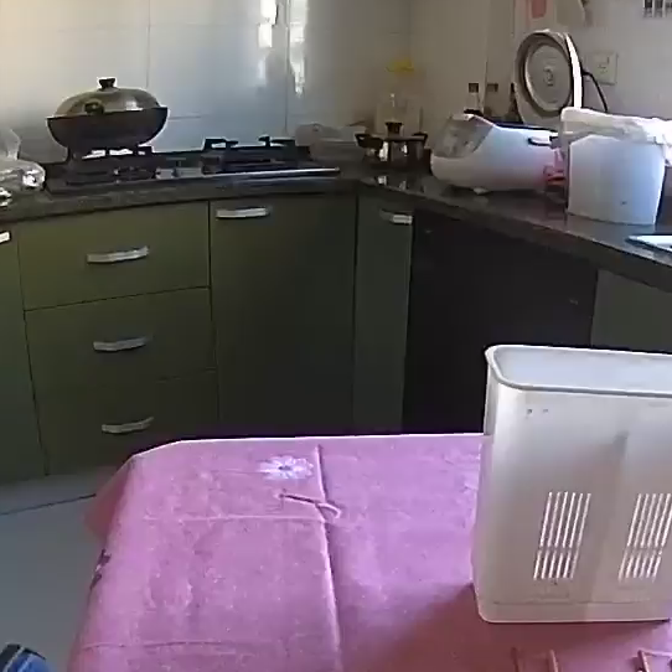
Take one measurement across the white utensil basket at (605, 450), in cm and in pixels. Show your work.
Physical span ≈ 16.5 cm
Edge pixels: (599, 620), (618, 350)
Apparent span = √((618 - 599)² + (620 - 350)²) = 271 px
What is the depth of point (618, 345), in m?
1.220
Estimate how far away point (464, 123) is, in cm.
163.2
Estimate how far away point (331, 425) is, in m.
2.211
